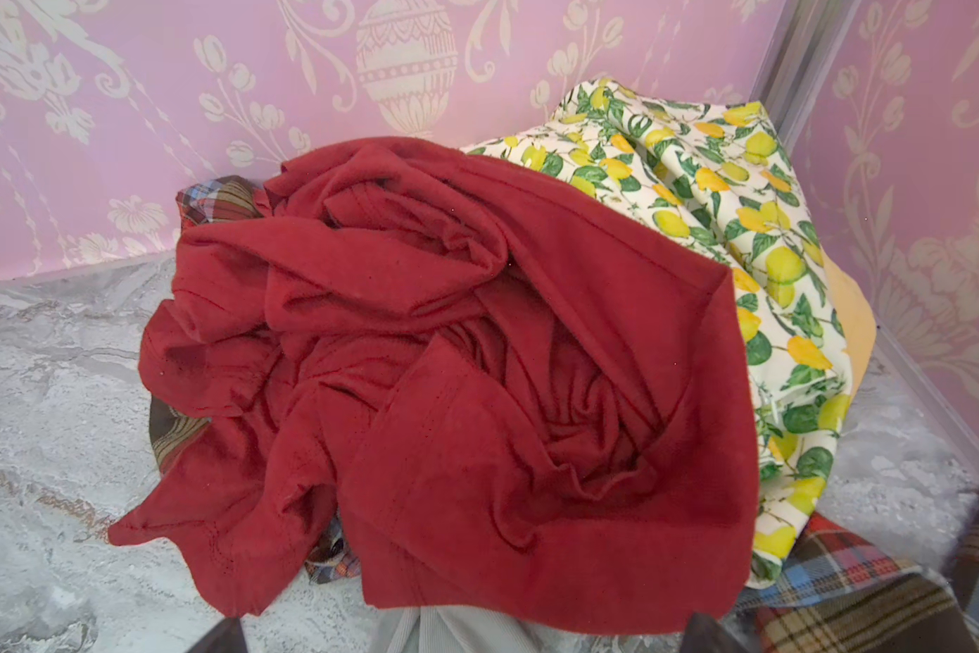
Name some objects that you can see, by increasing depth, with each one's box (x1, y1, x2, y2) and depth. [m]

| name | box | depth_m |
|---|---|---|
| red cloth | [109, 139, 758, 634] | 0.228 |
| lemon print fabric | [467, 79, 852, 587] | 0.310 |
| brown plaid cloth | [149, 176, 361, 583] | 0.373 |

